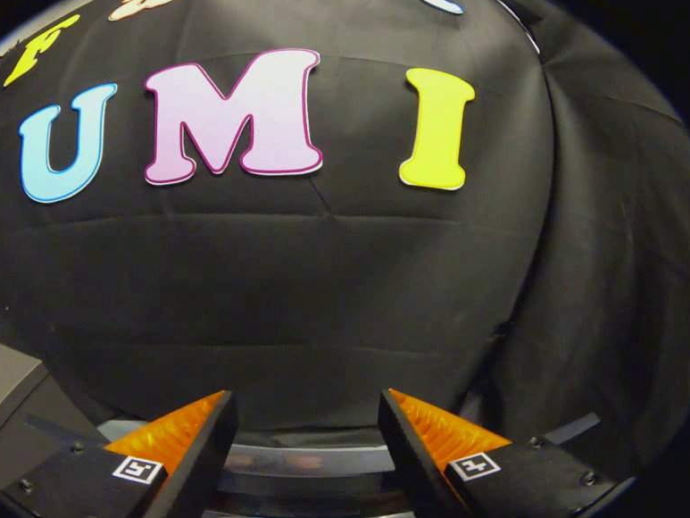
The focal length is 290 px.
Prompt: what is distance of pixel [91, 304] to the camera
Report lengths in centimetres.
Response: about 50.5 cm

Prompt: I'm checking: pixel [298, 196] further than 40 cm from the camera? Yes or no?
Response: yes

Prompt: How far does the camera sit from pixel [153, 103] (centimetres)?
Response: about 42.3 cm

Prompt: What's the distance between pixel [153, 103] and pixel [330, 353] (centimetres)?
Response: about 81.3 cm

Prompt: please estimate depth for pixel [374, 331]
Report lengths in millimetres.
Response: about 713 mm

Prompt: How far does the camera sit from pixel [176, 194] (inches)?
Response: about 19.9 in

